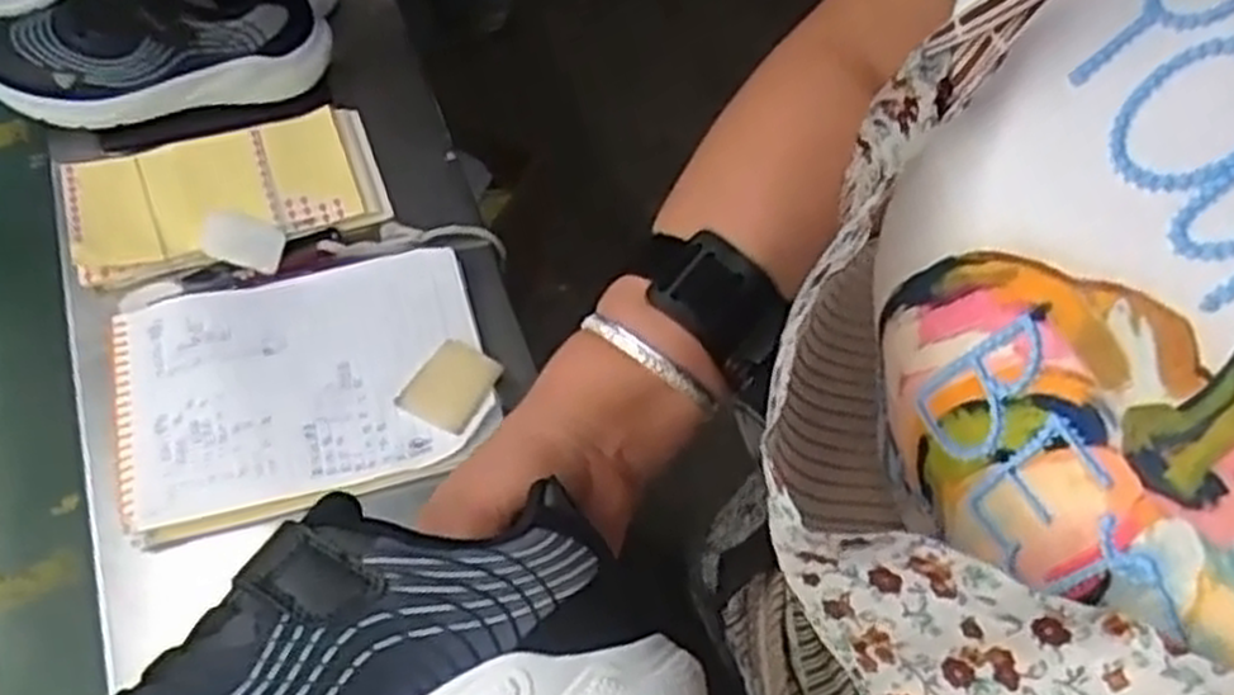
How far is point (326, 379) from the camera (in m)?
0.601
